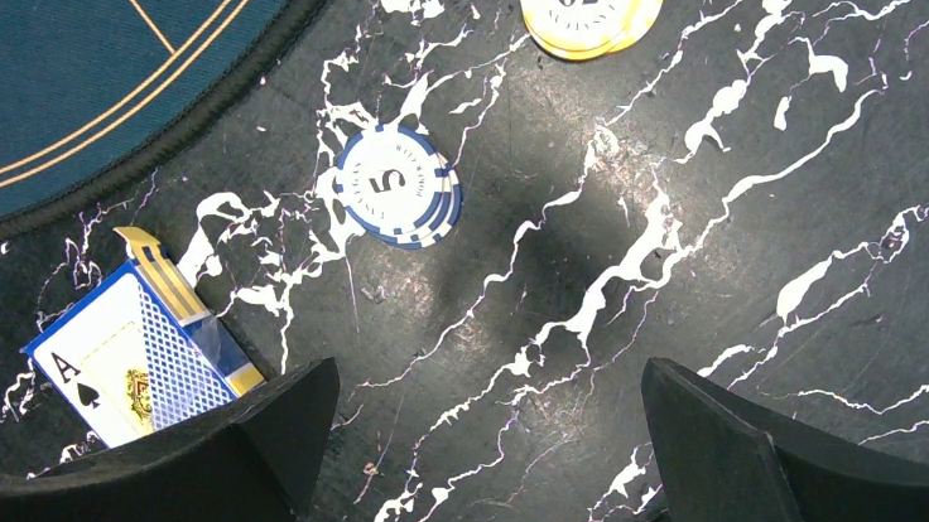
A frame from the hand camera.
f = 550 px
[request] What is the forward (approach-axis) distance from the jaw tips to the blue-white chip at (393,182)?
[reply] approximately 0.080 m
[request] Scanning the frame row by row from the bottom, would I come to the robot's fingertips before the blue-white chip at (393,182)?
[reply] yes
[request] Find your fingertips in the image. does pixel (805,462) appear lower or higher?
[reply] lower
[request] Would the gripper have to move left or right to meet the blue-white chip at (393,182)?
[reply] left
